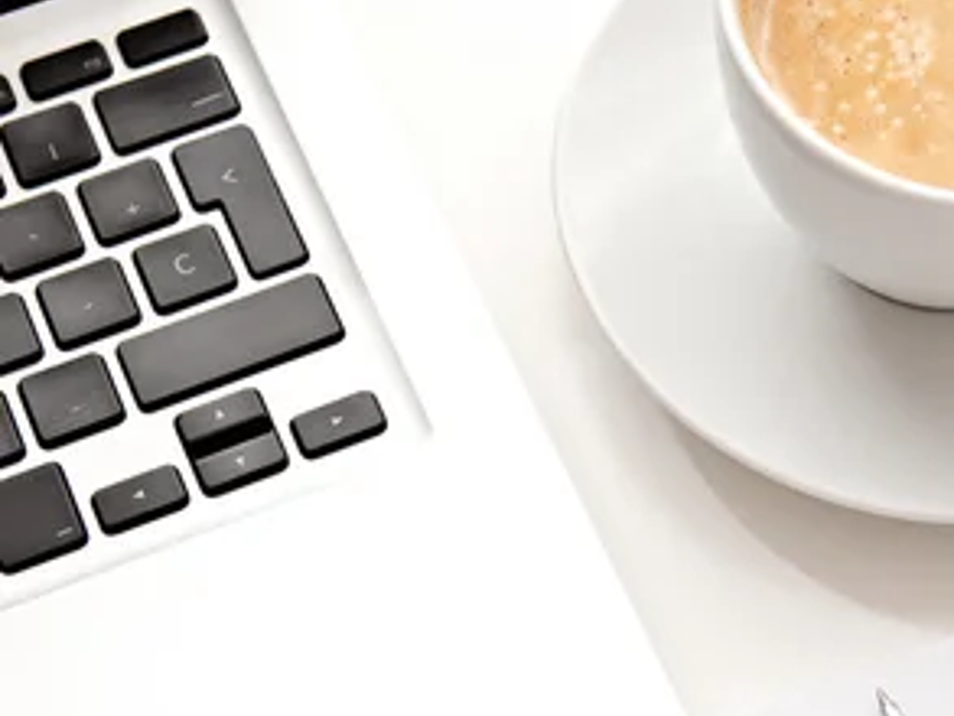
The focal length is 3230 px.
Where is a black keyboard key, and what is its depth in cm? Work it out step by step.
Position in the image: (229, 343)
Endpoints: (128, 379), (333, 307)
Apparent size = sqrt((333 - 128)^2 + (379 - 307)^2) = 217 px
True size: about 3.8 cm
Distance = focal length * true size / apparent size = 3230 * 3.8 / 217 = 56.6 cm
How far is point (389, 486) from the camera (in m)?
0.567
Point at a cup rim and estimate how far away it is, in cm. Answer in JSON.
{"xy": [936, 190], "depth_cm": 53.7}
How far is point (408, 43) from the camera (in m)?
0.637
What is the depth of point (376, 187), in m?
0.590
